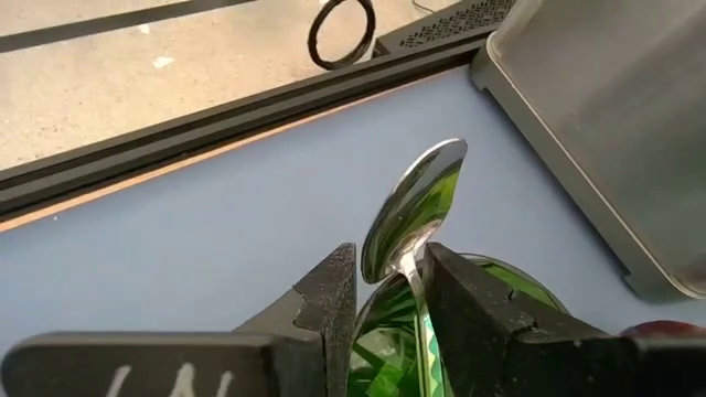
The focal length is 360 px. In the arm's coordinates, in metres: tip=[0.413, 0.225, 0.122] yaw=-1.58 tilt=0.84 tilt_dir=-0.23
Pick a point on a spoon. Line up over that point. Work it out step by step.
Spoon: pixel (417, 210)
Spot straight below the gripper: (382, 271)
Gap right in the image ≈ 0.009 m
Gap up in the image ≈ 0.017 m
Image right, in the arm's axes = (cos(yaw), sin(yaw)) = (cos(-1.58), sin(-1.58)) = (-0.009, -1.000)
Image up, in the arm's axes = (-sin(yaw), cos(yaw)) = (1.000, -0.009)
Move = gap right × image right + gap up × image up = 0.009 × (-0.009, -1.000) + 0.017 × (1.000, -0.009) = (0.017, -0.009) m
New position = tip + move = (0.413, 0.225) + (0.017, -0.009) = (0.430, 0.216) m
Distance to move = √(0.017² + (-0.009)²) = 0.019 m
Lined up before moving (within 0.02 m)? 0.019 < 0.02, so yes
